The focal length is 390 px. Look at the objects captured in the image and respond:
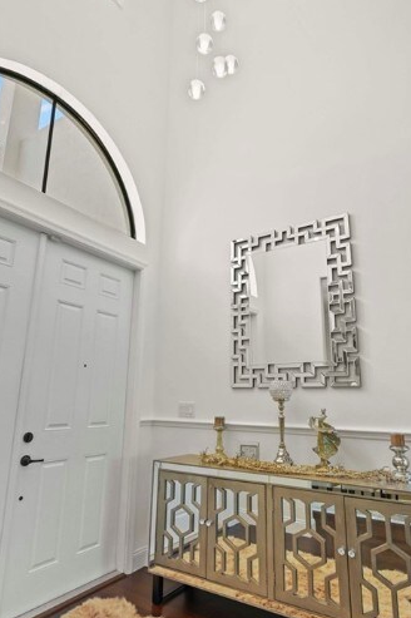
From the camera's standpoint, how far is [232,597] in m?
2.05

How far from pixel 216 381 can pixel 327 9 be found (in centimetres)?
298

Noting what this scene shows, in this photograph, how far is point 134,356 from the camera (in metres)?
3.11

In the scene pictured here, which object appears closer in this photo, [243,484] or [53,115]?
[243,484]

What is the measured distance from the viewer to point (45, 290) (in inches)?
99.9

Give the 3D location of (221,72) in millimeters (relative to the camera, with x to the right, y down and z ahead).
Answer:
(107, -1564, 2586)

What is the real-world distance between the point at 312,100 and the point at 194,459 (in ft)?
8.84

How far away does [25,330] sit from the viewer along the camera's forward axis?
2393 millimetres

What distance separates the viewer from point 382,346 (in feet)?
7.57

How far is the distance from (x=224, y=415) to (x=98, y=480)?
3.25ft

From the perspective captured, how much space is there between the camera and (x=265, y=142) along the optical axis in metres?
3.08

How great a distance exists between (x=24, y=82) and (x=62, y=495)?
273cm

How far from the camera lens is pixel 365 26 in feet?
9.04

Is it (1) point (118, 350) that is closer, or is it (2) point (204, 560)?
(2) point (204, 560)

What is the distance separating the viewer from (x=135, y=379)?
3.07 m

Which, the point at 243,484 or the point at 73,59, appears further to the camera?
the point at 73,59

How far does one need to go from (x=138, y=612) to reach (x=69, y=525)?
2.17ft

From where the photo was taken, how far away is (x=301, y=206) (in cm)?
278

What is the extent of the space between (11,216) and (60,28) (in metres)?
1.54

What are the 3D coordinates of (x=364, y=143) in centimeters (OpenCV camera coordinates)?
(106, -110, 259)

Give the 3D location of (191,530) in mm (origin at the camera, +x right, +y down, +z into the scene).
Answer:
(-81, 1297, 2294)
